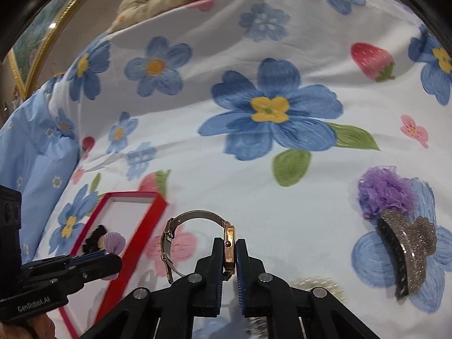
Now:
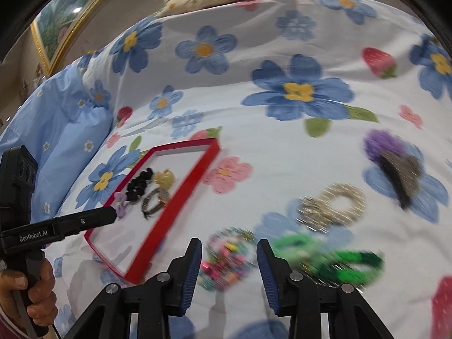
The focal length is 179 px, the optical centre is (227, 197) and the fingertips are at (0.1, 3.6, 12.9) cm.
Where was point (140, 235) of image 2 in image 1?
[96, 300]
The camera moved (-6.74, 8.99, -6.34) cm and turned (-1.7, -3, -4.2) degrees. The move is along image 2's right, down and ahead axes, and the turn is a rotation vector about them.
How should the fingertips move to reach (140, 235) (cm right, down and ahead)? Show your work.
Same point in image 1: (96, 300)
Lens distortion: too large to triangulate
Depth by eye ≈ 26.4 cm
Right of the camera ≈ -14.3 cm
Down from the camera ≈ 6.3 cm
From the fingertips = (right, down, depth) − fingertips = (-14.3, 6.3, 26.4) − (0.1, 3.6, 12.9) = (-14.4, 2.7, 13.5) cm
Would the fingertips close on that exact spot? no
